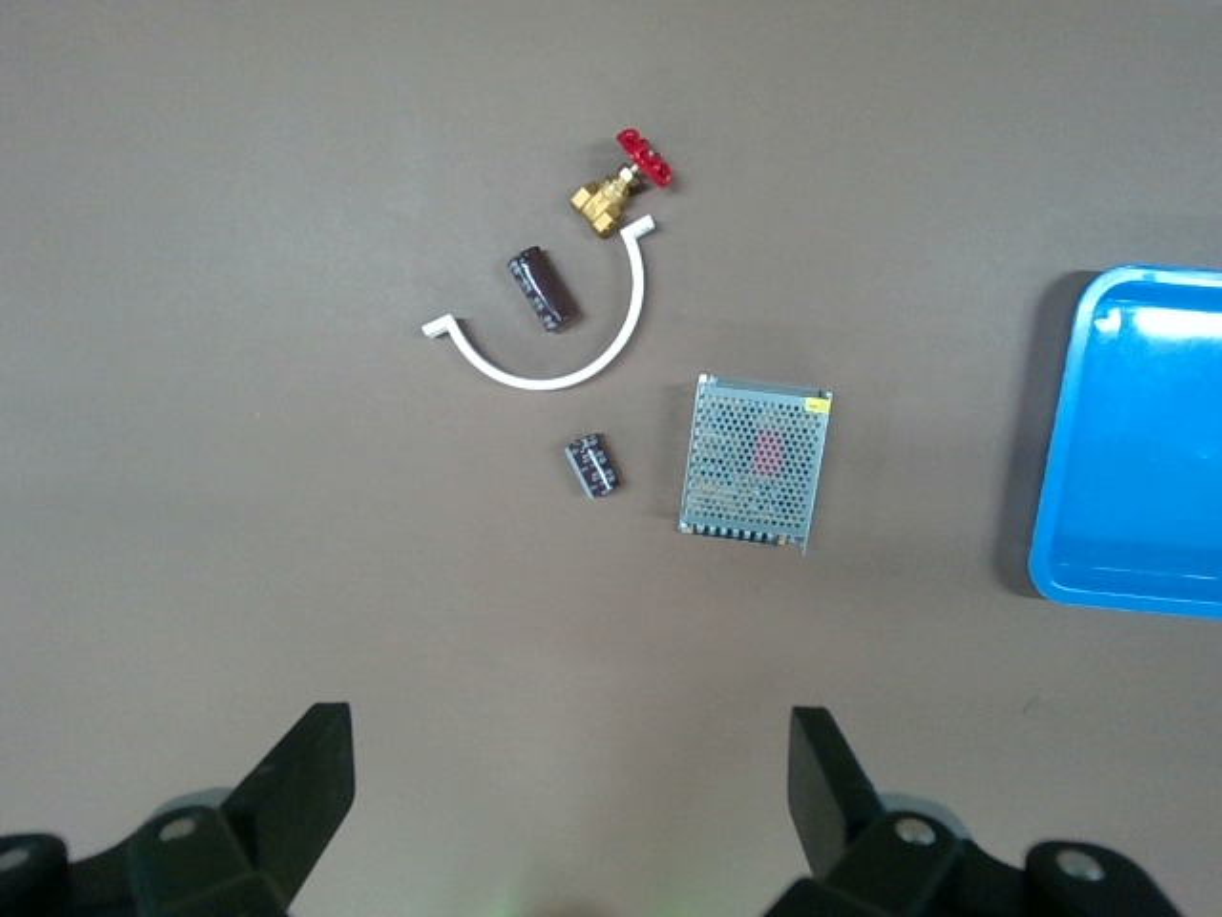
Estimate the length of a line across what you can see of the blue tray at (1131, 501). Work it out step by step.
Real span ≈ 26.5 cm
Opposite edges: (1125, 266), (1125, 608)
Apparent span = 608 − 266 = 342 px
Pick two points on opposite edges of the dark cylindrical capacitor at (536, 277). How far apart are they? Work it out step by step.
Real span ≈ 6.3 cm
Opposite edges: (521, 252), (565, 324)
Apparent span = √((565 − 521)² + (324 − 252)²) = 84 px
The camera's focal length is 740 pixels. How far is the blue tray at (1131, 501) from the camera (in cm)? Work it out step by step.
Distance from the camera = focal length × real span / apparent span = 740 × 26.5 / 342 = 57.3 cm
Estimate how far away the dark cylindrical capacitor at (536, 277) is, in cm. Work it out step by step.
Distance from the camera = focal length × real span / apparent span = 740 × 6.3 / 84 = 55.5 cm
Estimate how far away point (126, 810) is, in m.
0.694
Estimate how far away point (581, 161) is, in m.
0.574
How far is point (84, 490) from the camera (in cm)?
64.0
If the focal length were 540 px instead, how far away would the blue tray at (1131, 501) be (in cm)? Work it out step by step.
Distance from the camera = focal length × real span / apparent span = 540 × 26.5 / 342 = 41.8 cm
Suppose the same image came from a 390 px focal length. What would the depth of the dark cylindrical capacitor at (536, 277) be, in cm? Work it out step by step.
Distance from the camera = focal length × real span / apparent span = 390 × 6.3 / 84 = 29.2 cm
